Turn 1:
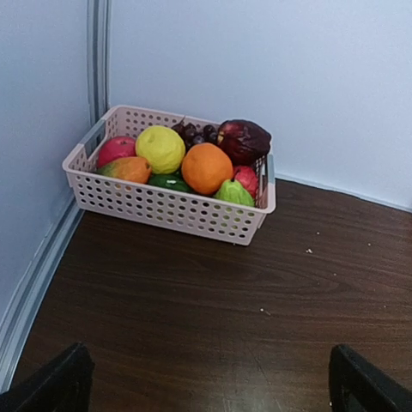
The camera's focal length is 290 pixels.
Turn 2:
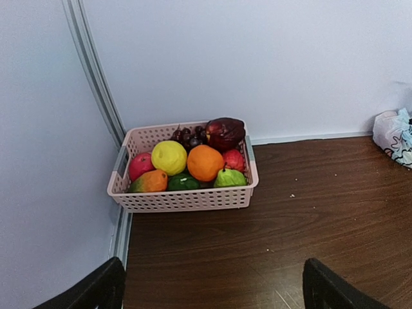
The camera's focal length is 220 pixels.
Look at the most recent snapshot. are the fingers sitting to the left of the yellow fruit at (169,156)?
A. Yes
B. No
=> B
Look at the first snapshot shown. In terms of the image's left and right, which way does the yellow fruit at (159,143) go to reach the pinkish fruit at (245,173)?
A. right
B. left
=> A
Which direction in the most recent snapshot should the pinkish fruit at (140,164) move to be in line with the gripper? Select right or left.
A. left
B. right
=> B
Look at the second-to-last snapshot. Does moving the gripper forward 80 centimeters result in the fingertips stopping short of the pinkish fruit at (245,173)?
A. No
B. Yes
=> A
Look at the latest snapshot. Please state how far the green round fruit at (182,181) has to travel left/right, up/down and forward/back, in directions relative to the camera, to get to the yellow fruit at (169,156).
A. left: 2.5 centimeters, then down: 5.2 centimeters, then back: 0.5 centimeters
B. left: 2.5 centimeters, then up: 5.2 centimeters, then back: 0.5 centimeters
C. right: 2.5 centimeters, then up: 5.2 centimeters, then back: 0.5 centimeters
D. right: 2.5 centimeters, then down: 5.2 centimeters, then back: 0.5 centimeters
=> B
